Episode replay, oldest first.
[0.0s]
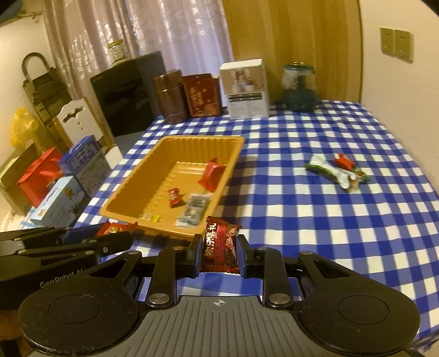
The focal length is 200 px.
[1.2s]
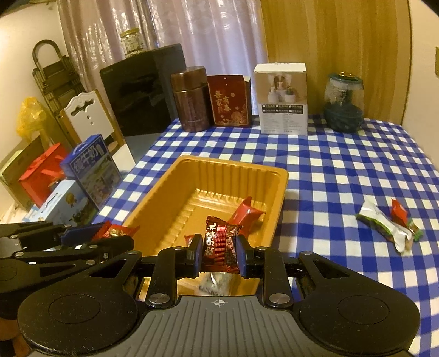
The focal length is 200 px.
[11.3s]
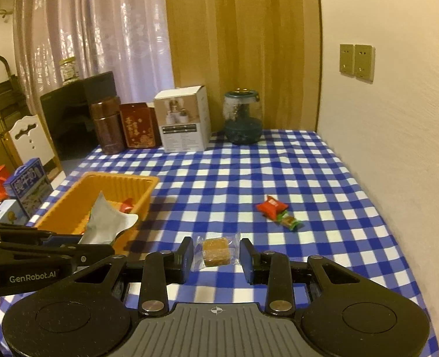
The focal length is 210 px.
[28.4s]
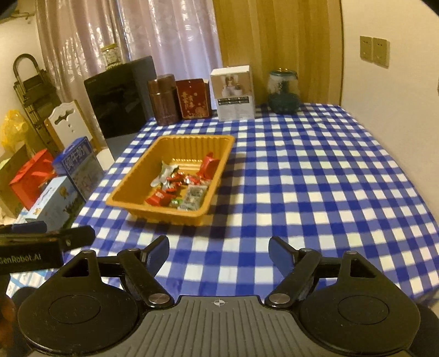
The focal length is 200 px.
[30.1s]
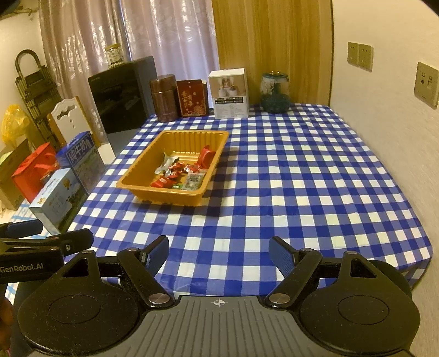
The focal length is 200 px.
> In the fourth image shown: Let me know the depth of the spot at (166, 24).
1186mm
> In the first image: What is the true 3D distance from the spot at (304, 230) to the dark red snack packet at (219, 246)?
220mm
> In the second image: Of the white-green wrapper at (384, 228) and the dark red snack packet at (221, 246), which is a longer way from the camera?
the white-green wrapper
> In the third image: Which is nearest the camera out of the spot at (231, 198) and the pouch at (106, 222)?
the pouch at (106, 222)
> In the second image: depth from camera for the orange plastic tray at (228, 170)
374mm
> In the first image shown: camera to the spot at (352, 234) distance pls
279mm
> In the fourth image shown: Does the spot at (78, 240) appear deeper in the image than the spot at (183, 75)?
no
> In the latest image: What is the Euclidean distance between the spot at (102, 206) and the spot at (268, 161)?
457mm
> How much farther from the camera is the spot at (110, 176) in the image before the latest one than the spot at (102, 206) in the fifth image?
81mm
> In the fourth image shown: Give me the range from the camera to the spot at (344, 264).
70mm
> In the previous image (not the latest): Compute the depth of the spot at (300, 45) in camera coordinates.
607mm
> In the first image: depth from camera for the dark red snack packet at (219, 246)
141mm
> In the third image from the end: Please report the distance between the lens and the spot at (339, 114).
560mm
